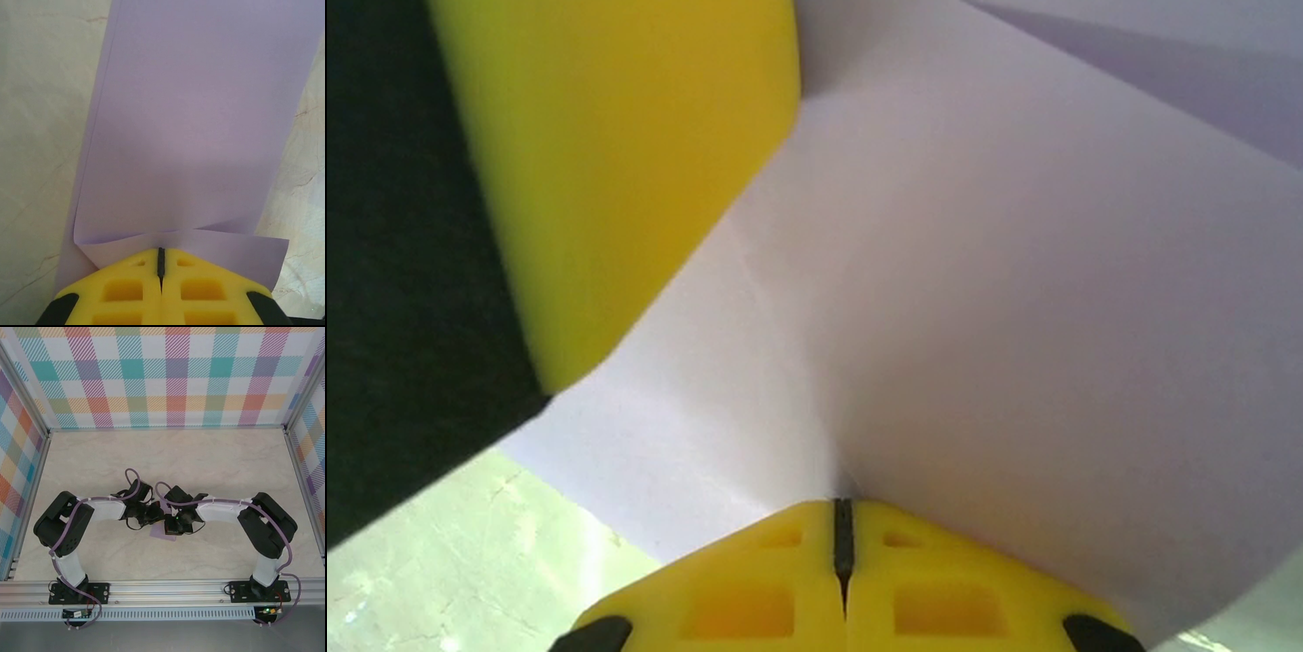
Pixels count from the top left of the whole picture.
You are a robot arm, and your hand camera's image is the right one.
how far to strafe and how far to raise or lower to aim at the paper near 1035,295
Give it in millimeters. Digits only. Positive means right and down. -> 19, -40
